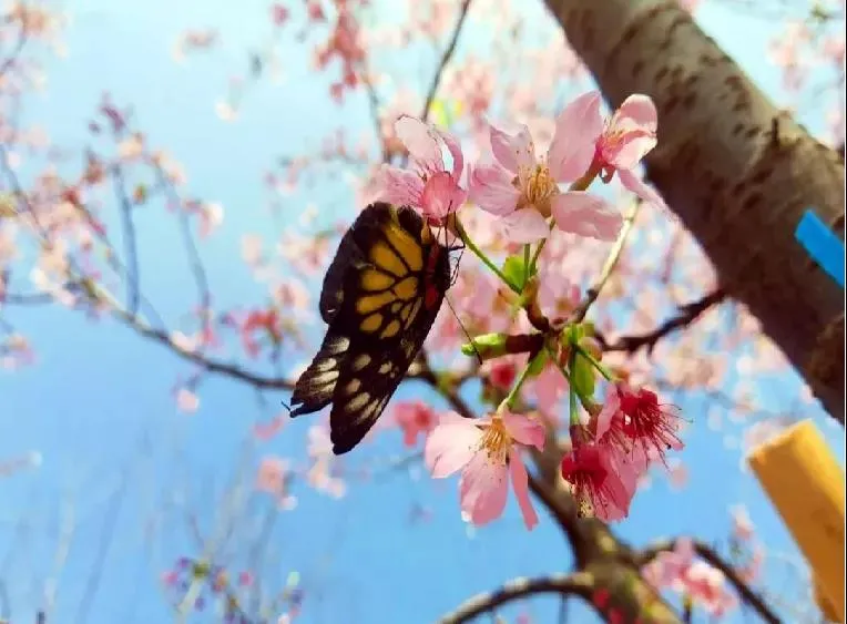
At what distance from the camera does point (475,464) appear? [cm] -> It's 22.1 cm away.
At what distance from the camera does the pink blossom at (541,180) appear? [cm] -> It's 20.6 cm away.
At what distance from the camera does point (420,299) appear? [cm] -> It's 18.4 cm away.
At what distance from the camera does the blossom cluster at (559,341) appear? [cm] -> It's 21.5 cm away.
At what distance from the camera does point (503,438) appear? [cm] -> It's 21.5 cm away.
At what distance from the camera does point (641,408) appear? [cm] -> It's 21.0 cm away.
